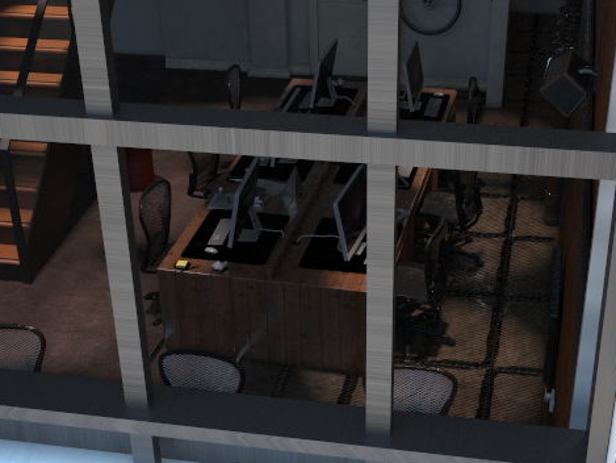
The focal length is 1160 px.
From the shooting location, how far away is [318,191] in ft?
33.0

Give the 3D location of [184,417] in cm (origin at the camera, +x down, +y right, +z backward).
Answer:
(47, -31, -291)

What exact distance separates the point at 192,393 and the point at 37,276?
7660 mm

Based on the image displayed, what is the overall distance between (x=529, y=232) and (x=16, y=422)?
8.25m

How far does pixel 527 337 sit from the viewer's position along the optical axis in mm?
9335

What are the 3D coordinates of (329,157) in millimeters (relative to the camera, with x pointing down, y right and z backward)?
(-155, 45, -2477)

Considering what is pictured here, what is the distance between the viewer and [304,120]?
8.27 feet

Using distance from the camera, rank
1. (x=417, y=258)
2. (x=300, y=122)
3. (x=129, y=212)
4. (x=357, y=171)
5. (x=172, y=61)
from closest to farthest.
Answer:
(x=300, y=122)
(x=129, y=212)
(x=357, y=171)
(x=417, y=258)
(x=172, y=61)

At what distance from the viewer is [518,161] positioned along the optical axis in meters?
2.39

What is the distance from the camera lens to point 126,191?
269 centimetres

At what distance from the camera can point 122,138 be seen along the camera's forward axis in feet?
8.40

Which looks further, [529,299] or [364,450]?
[529,299]

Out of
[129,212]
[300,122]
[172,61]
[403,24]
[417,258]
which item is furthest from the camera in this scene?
[172,61]

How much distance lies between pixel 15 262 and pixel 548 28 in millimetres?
8740

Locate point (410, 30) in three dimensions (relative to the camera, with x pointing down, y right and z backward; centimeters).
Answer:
(-235, 121, -1396)

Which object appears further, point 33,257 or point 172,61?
point 172,61

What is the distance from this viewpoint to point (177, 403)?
2961 mm

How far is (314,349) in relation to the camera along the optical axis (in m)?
8.95

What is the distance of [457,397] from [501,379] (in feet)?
1.39

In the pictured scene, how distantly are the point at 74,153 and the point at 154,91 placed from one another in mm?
3320

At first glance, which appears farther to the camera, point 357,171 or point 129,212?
point 357,171

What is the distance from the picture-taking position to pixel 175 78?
14.6 metres

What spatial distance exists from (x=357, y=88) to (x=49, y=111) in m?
9.70
